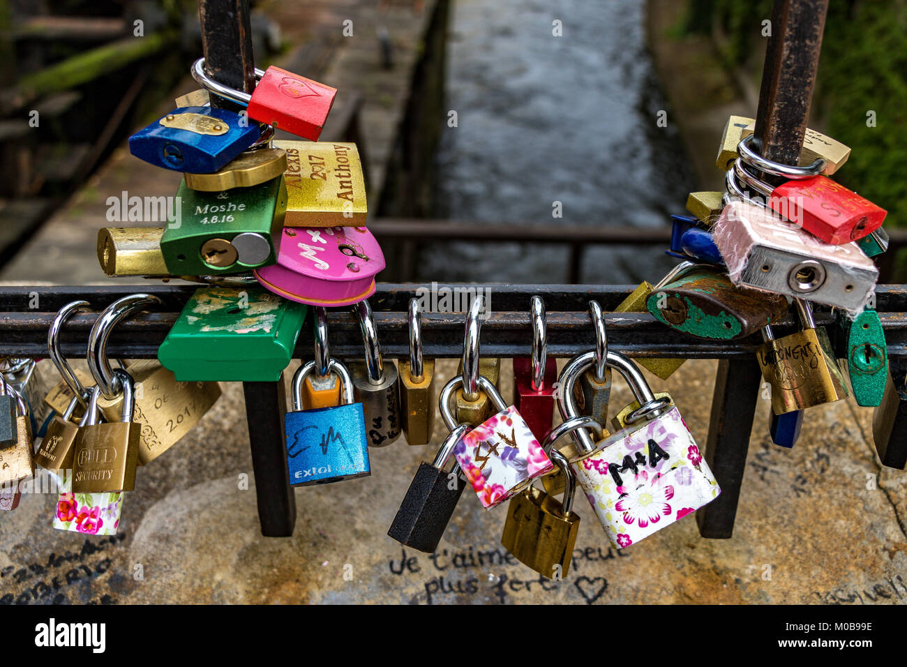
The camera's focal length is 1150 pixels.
[request] From this vantage point, how far off is the red padlock located at x=813, y=202?
[reply] Maybe 16.7 inches.
[request] is the blue padlock located at x=194, y=139 closer than 40 inches to the camera
[reply] Yes
[request] is the camera less than 14 inches away from the silver padlock located at x=375, y=383
[reply] No
[request] How far is the blue padlock located at x=194, y=139 from the green padlock located at x=232, y=335?
[reply] ~2.9 inches
[request] Tell me the distance between the camera and the white floral padlock located at x=638, y=460.
[reply] 17.7 inches.
[request] From where this photo was taken, how far away is the brass padlock located at x=417, y=386?
[reply] Roughly 18.3 inches.
[request] From where this photo was taken, how far away is the green padlock located at x=232, y=335?
[reply] It's roughly 17.1 inches from the lens.
[request] How distant is the white floral padlock located at x=638, y=460 from the red padlock located at x=813, y=202?
[reply] The distance is about 4.7 inches.
